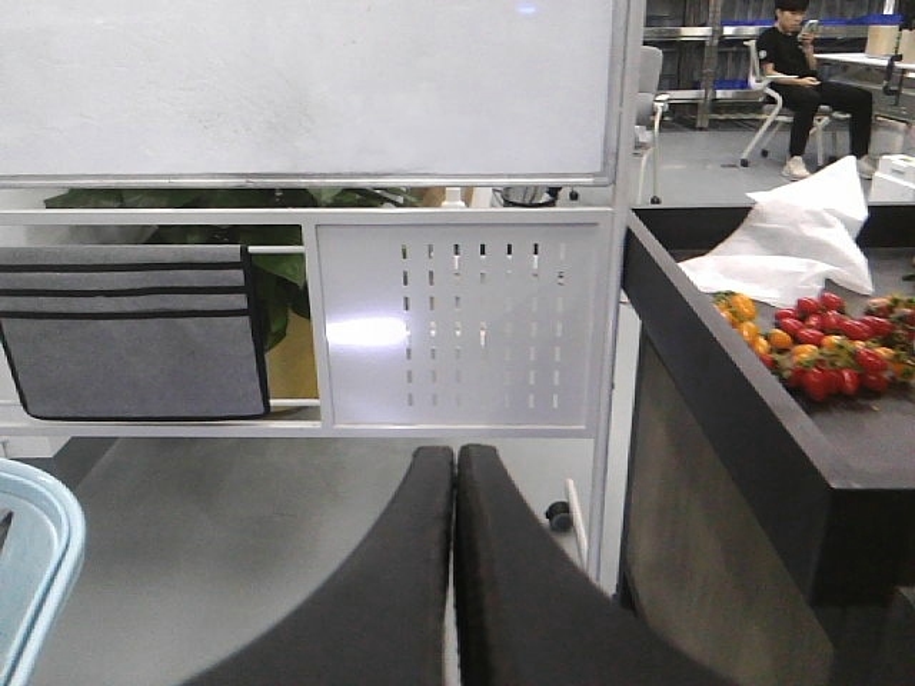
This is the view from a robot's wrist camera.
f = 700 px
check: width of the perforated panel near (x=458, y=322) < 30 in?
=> Yes.
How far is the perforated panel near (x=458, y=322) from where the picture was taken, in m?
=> Approx. 1.125 m.
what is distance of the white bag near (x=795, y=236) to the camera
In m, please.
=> Approx. 1.058 m.
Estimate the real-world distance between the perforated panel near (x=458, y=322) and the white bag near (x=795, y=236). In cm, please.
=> Approx. 52.3 cm.
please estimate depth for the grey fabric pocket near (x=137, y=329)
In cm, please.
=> Approx. 111.8 cm.
